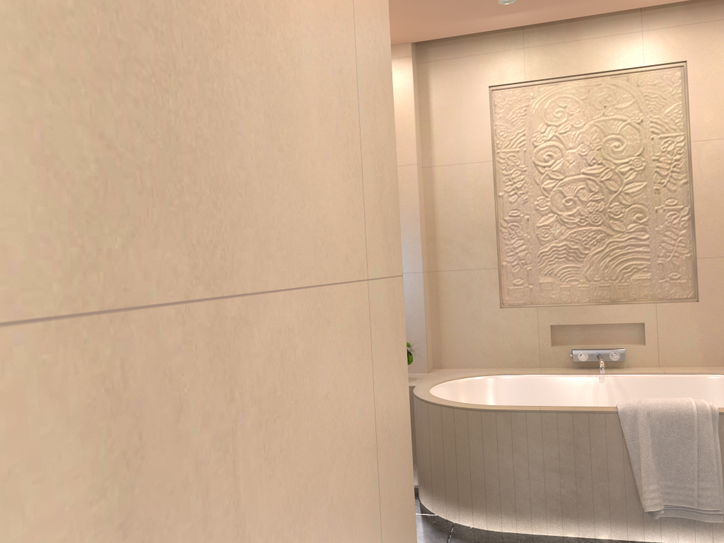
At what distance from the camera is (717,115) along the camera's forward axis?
3401 mm

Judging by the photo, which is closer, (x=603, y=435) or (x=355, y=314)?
(x=355, y=314)

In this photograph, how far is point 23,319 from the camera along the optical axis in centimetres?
26

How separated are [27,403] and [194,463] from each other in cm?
14

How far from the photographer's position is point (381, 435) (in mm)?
799

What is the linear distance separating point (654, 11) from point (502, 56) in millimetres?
841

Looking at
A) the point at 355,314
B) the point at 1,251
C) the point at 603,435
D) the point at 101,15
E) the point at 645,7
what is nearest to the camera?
the point at 1,251

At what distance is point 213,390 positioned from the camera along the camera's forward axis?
0.40m

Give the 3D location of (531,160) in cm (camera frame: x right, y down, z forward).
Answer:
(100, -66, 370)

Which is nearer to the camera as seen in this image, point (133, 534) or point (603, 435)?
point (133, 534)

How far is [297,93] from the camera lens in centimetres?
57

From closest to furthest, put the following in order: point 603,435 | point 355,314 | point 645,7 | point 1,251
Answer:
point 1,251 < point 355,314 < point 603,435 < point 645,7

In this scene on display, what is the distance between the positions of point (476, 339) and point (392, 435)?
3.01 m

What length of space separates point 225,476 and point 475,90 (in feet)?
11.9

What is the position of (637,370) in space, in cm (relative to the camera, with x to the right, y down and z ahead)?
(151, 55, 344)

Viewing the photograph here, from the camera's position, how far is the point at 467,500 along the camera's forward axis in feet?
9.18

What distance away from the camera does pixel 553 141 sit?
367 cm

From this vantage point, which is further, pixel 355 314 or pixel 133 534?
pixel 355 314

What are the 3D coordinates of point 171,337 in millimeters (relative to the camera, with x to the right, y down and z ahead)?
(-110, 38, 362)

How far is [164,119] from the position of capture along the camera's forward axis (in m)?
0.37

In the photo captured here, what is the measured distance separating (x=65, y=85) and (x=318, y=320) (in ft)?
1.14

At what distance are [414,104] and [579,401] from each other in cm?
193

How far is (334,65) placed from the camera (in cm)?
68
